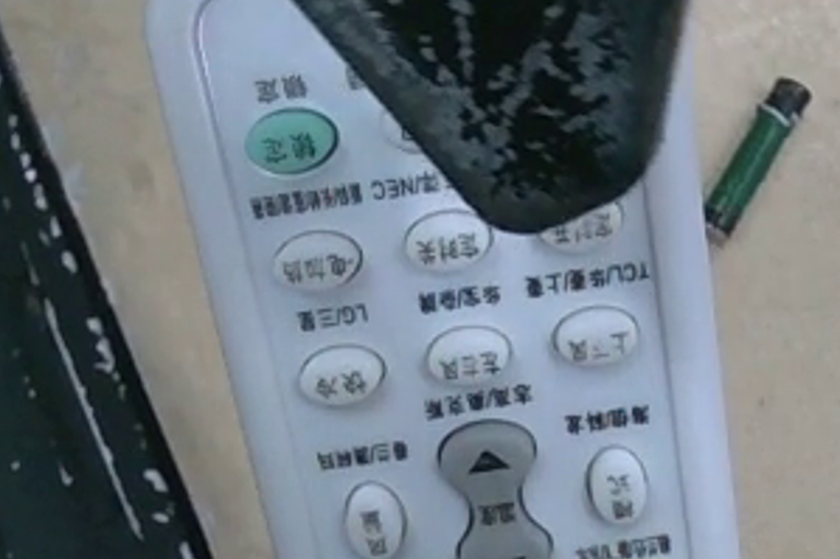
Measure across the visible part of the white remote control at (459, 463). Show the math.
True size ≈ 4.7 cm
Edge pixels: (266, 510), (720, 401)
Apparent size = √((720 - 266)² + (510 - 401)²) = 467 px
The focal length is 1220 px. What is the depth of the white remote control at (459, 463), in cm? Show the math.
Distance = focal length · true size / apparent size = 1220 · 4.7 / 467 = 12.3 cm
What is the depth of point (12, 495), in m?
0.29
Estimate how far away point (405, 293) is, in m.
0.12
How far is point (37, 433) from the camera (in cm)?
28.9
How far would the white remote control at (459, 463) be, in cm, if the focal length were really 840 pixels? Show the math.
Distance = focal length · true size / apparent size = 840 · 4.7 / 467 = 8.5 cm
